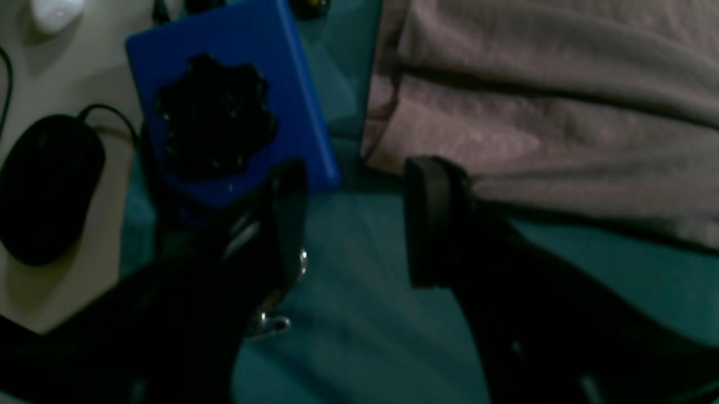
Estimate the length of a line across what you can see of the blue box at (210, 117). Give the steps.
Real span ~ 10.0 cm
Endpoints: (150, 135), (313, 87)
Apparent span = sqrt((313 - 150)**2 + (135 - 87)**2) = 170 px
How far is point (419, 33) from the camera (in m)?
0.200
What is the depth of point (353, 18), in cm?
21.7
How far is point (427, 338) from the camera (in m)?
0.191
